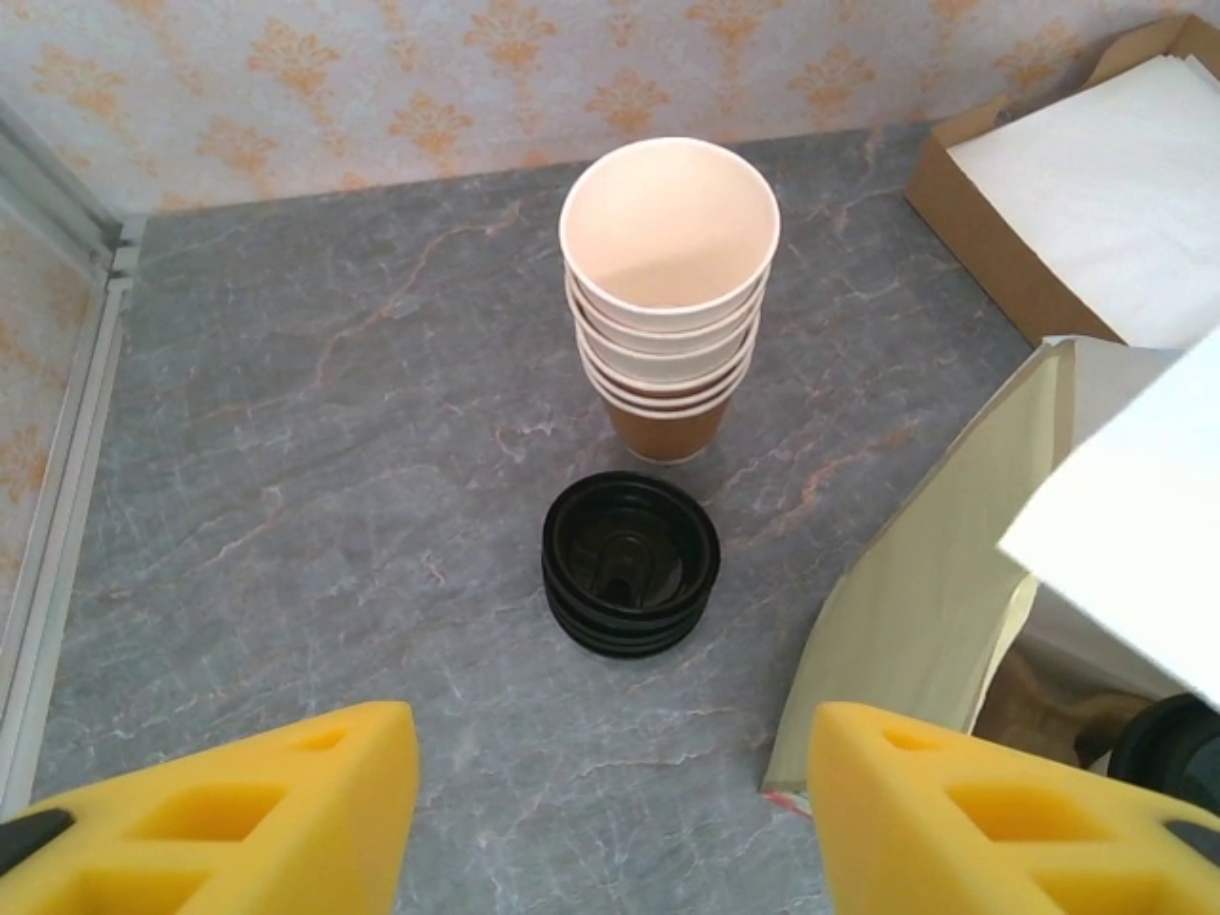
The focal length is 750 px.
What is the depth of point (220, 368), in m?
0.507
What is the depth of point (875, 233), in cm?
51.0
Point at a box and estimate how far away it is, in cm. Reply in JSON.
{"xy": [992, 212], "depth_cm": 44.4}
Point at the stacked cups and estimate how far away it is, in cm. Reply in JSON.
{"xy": [668, 286], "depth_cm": 35.7}
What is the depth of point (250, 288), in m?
0.533
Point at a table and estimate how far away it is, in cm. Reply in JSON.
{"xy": [288, 439], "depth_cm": 48.1}
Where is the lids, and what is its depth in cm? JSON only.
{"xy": [630, 565], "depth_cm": 38.4}
